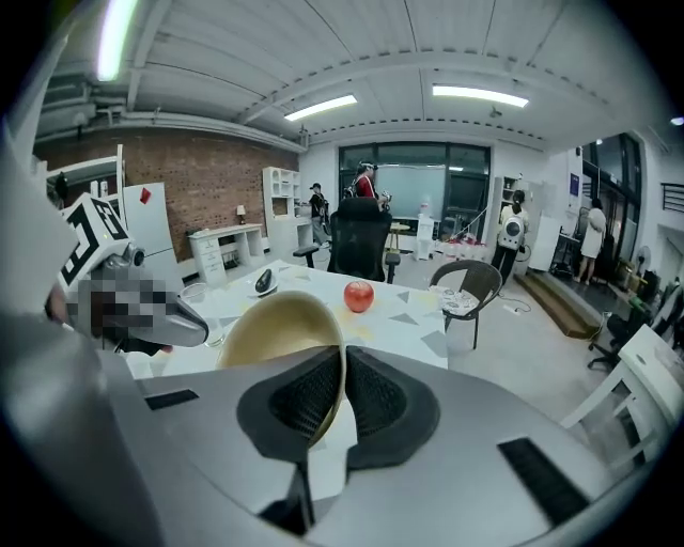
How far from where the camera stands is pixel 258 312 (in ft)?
0.447

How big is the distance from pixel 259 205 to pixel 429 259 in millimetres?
3824

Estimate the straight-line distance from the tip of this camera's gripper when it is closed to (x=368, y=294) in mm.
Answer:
292

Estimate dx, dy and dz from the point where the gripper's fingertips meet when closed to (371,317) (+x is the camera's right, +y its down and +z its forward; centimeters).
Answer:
(7.4, 7.3, 28.4)

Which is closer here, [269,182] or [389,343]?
[389,343]

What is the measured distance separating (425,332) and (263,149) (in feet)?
14.092

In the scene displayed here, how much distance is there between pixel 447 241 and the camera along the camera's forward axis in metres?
2.939

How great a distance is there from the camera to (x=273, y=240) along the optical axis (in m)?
3.477

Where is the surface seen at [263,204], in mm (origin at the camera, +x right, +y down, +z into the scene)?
(-1829, -1416, 3309)

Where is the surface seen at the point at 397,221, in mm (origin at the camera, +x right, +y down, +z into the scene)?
(1242, -1076, 3652)

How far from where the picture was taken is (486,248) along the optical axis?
2.549 metres

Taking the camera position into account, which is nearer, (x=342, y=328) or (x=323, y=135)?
(x=342, y=328)

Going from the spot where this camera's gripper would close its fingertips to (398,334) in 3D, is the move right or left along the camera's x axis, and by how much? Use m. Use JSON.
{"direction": "right", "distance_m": 0.126}

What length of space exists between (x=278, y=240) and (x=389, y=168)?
304.2cm

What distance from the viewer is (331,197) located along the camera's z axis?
153.50 inches

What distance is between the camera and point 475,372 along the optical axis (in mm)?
830

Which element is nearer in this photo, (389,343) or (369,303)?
(389,343)

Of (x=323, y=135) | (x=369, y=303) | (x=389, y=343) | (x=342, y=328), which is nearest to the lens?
(x=389, y=343)

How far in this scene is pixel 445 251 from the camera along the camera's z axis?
289.0 centimetres

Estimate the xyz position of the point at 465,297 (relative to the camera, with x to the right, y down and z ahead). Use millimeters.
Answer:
(942, 237, 1082)

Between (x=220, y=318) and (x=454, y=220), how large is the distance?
4011 mm

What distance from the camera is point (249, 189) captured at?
2.916 metres

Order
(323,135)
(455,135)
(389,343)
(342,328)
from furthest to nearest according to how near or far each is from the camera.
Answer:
(323,135) → (455,135) → (342,328) → (389,343)

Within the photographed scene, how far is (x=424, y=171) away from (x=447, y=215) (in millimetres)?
1082

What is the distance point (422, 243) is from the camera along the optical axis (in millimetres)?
2976

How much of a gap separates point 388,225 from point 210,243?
2462mm

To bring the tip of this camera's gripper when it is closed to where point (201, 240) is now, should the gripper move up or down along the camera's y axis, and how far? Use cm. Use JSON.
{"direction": "up", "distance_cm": 43.2}
